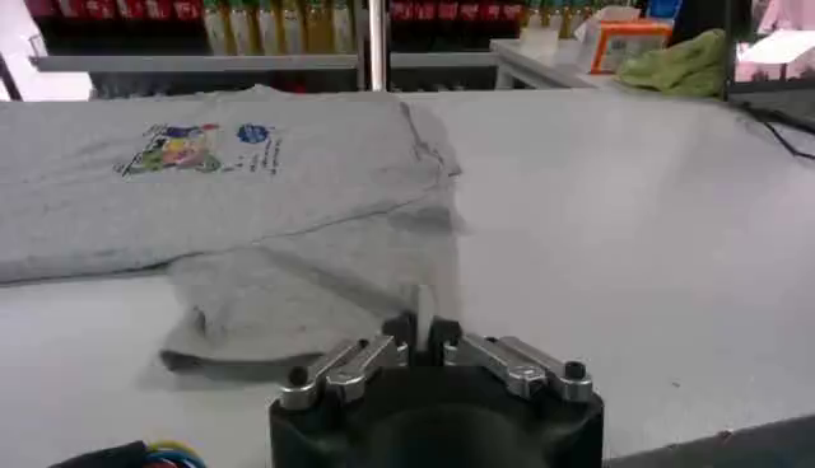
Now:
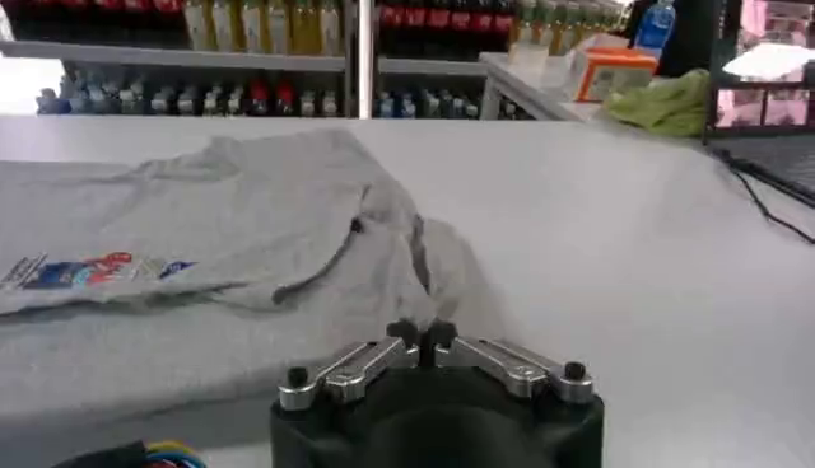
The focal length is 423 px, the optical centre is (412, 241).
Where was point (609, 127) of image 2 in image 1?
[625, 92]
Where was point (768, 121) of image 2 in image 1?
[789, 75]
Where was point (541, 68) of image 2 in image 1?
[553, 48]
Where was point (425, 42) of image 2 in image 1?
[436, 36]
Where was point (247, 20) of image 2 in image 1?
[263, 23]
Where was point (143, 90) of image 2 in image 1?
hidden
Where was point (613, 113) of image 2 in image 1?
[627, 80]
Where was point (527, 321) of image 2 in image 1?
[556, 241]
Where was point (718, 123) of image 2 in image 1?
[738, 78]
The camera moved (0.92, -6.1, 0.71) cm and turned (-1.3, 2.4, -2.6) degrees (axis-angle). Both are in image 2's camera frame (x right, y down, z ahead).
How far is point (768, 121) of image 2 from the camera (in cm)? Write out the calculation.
Same point in image 1: (789, 75)
Lens distortion: small
Corrected for the turn = (789, 75) rotated by (1.3, -2.4, 2.6) degrees = (768, 86)
Disparity in y = 86 − 121 = -35 px
Pixels from centre = 86 − 241 = -155 px
Depth = (focal length × move down − pixels from centre × move ahead) ÷ disparity = (423 × (-6.1) − (-155) × 0.71) ÷ (-35) = (-2580.3 − (-110.05)) ÷ (-35) = -2470.25 ÷ (-35) = 70.6 cm
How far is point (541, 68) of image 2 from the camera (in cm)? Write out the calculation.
Same point in image 1: (553, 48)
Lens distortion: small
Corrected for the turn = (553, 48) rotated by (1.3, -2.4, 2.6) degrees = (544, 45)
Disparity in y = 45 − 68 = -23 px
Pixels from centre = 45 − 241 = -196 px
Depth = (focal length × move down − pixels from centre × move ahead) ÷ disparity = (423 × (-6.1) − (-196) × 0.71) ÷ (-23) = (-2580.3 − (-139.16)) ÷ (-23) = -2441.14 ÷ (-23) = 106.1 cm
